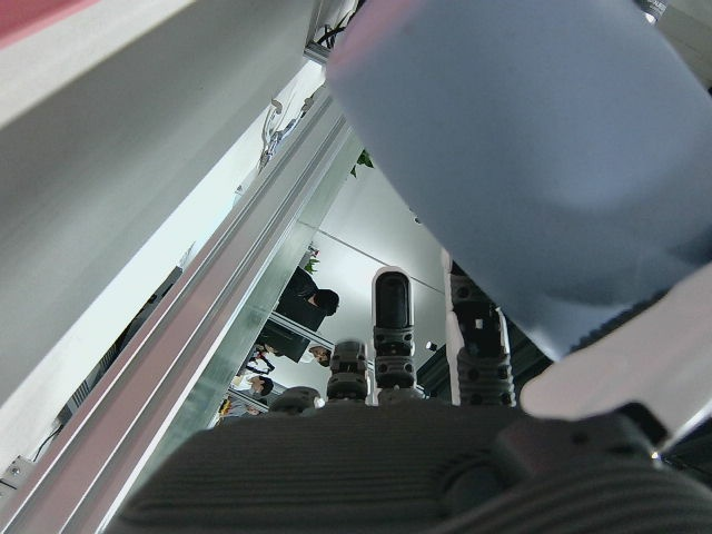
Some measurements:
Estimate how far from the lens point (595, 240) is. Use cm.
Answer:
10.3 cm
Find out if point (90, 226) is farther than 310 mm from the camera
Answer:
yep
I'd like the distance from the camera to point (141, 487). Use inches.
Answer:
3.0 in
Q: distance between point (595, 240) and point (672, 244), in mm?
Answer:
13 mm
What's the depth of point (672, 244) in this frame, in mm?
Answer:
98 mm
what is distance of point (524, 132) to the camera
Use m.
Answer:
0.098 m
